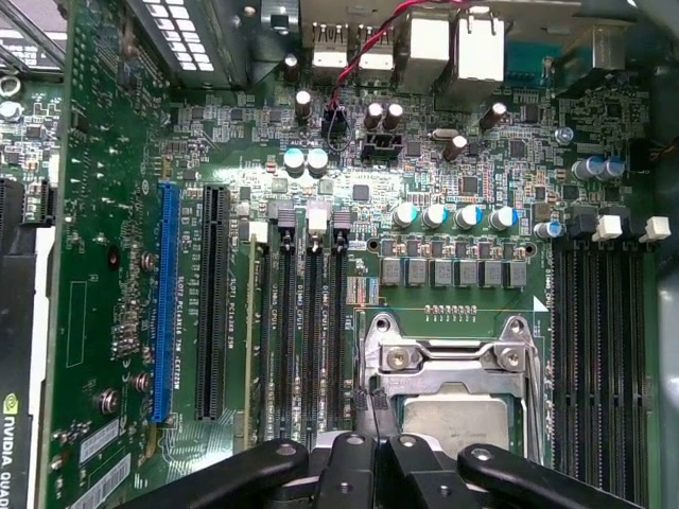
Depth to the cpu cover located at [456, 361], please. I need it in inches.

~6.5 in.

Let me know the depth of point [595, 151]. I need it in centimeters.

~18.1 cm.

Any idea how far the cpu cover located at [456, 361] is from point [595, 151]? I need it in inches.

~4.3 in.

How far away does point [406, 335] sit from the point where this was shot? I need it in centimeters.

~17.1 cm.

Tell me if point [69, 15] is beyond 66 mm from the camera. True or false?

True.

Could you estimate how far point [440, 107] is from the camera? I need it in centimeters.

~17.5 cm.

